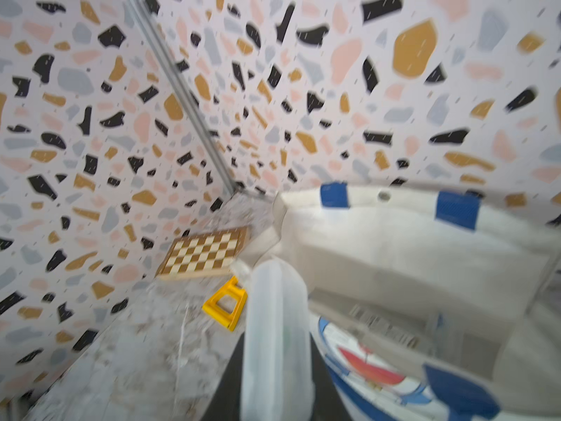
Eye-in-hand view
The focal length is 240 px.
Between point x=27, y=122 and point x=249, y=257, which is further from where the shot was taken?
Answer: point x=27, y=122
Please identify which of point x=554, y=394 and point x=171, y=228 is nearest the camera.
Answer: point x=554, y=394
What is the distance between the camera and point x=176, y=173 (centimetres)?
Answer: around 71.4cm
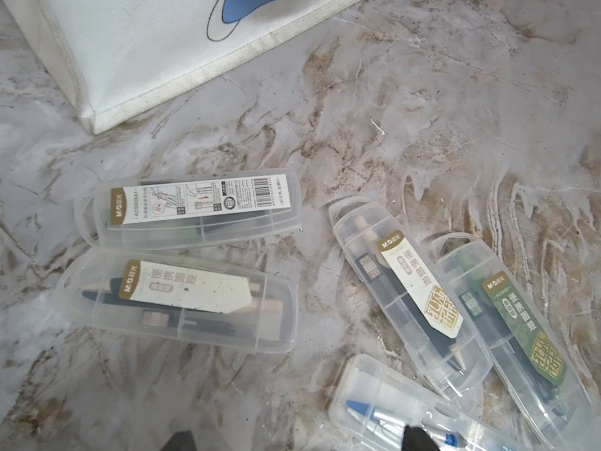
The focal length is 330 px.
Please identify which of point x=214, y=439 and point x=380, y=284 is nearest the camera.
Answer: point x=214, y=439
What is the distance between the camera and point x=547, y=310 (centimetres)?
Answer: around 23.8cm
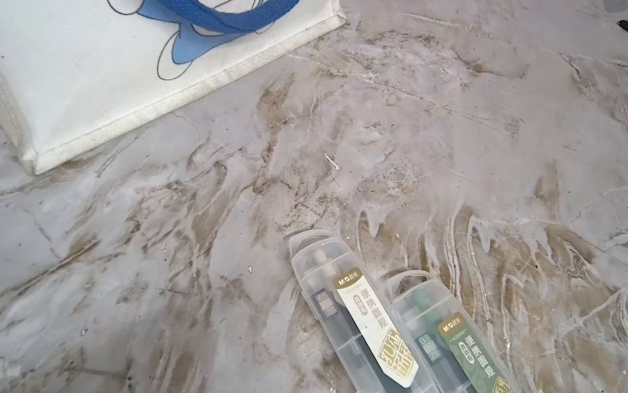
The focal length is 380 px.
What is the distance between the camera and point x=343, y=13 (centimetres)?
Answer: around 40.4cm
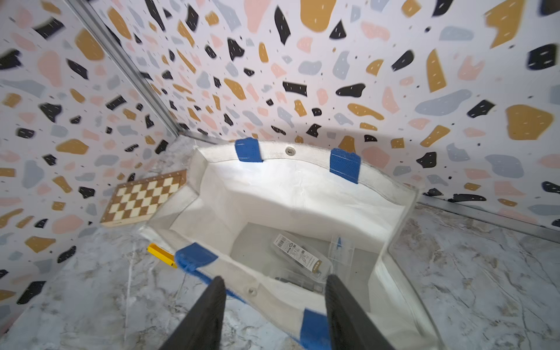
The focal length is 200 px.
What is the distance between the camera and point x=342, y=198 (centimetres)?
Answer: around 28.8cm
